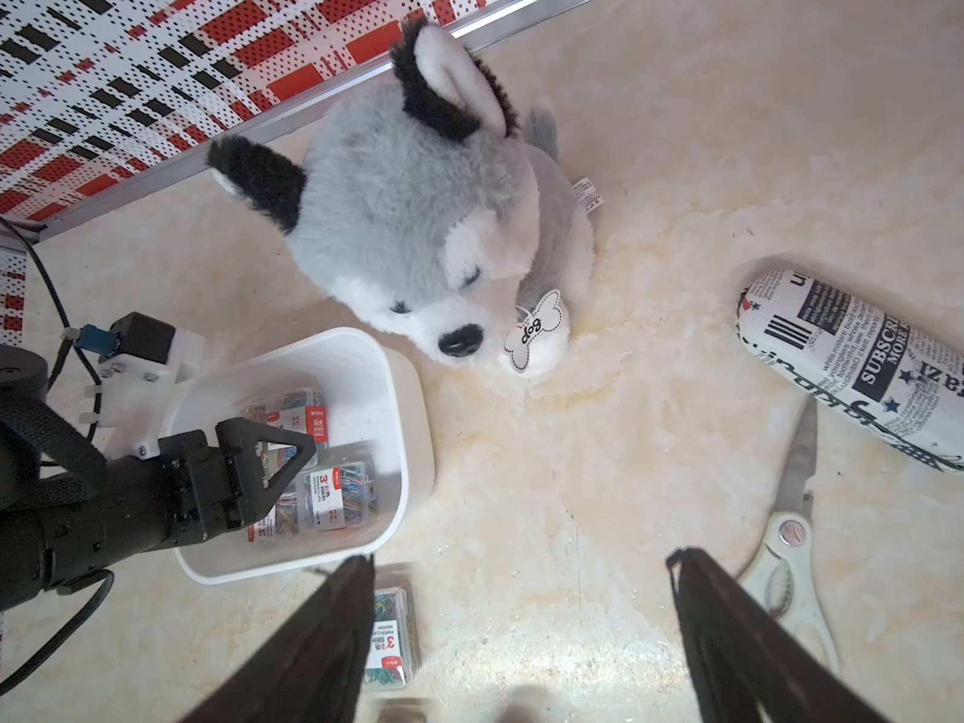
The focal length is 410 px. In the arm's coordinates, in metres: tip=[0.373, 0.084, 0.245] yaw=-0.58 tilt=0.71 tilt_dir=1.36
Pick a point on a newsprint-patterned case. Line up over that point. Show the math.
Newsprint-patterned case: at (877, 368)
Where the gripper would land: (614, 485)
Error right in the picture ≈ 0.163 m
Error up in the picture ≈ 0.073 m
Picture right, in the arm's axes = (cos(yaw), sin(yaw)) = (cos(-0.58), sin(-0.58)) = (0.836, -0.548)
Picture up, in the arm's axes = (-sin(yaw), cos(yaw)) = (0.548, 0.836)
Move = error right * picture right + error up * picture up = 0.163 * (0.836, -0.548) + 0.073 * (0.548, 0.836) = (0.176, -0.028) m
New position = tip + move = (0.373, 0.084) + (0.176, -0.028) = (0.549, 0.056) m
Distance to move = sqrt(0.176^2 + (-0.028)^2) = 0.178 m
Lined up before the move (within 0.02 m)? 0.178 >= 0.02, so no
